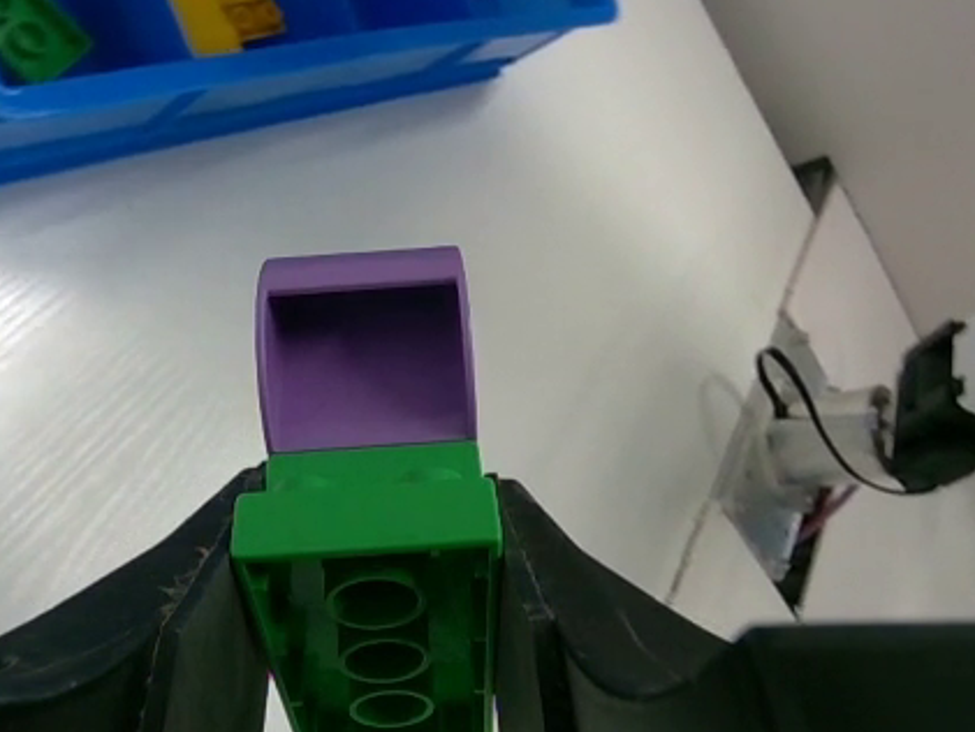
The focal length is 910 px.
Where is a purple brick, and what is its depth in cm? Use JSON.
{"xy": [360, 334], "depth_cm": 14.6}
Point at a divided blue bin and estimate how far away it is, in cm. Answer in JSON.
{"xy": [364, 40], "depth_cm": 34.3}
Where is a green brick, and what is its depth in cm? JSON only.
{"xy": [364, 550], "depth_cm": 11.0}
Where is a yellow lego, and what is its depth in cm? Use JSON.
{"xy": [207, 24], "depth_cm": 35.1}
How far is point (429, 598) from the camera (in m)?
0.122
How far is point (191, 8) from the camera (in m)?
0.347
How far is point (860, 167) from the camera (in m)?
0.803
